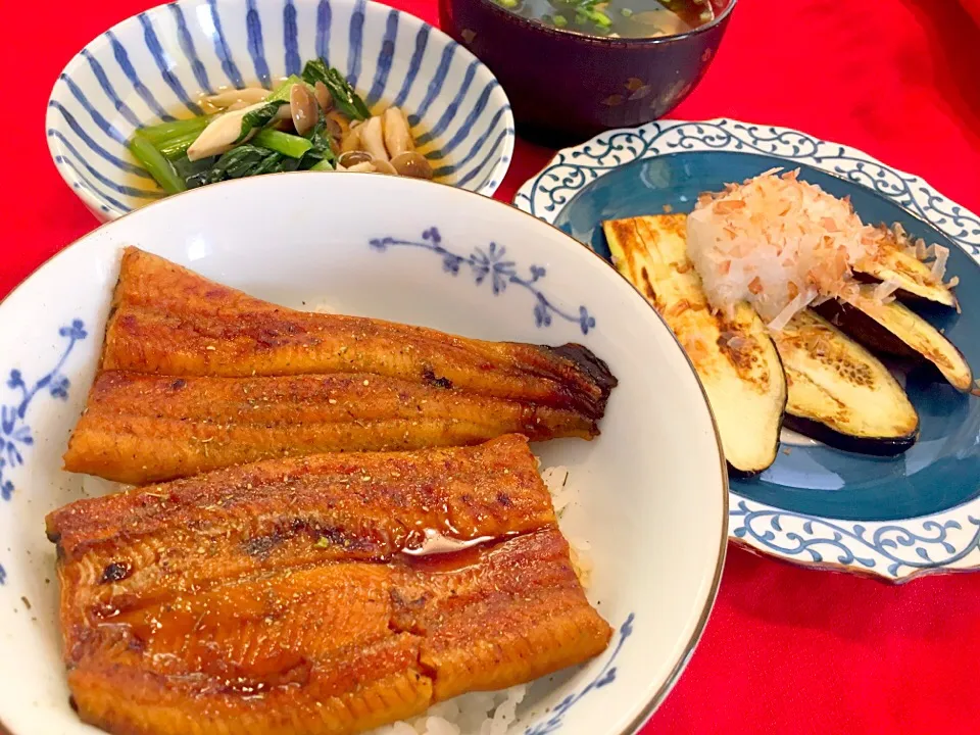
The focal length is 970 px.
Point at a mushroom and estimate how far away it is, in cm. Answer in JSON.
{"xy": [219, 134], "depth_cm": 30.9}
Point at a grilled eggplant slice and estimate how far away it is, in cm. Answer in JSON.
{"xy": [707, 337], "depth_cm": 30.4}
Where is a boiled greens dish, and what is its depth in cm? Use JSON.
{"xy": [279, 135], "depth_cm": 31.5}
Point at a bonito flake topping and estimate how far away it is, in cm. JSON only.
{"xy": [779, 246], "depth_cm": 31.3}
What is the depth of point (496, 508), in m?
0.214
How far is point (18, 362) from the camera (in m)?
0.214
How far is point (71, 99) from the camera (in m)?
0.298
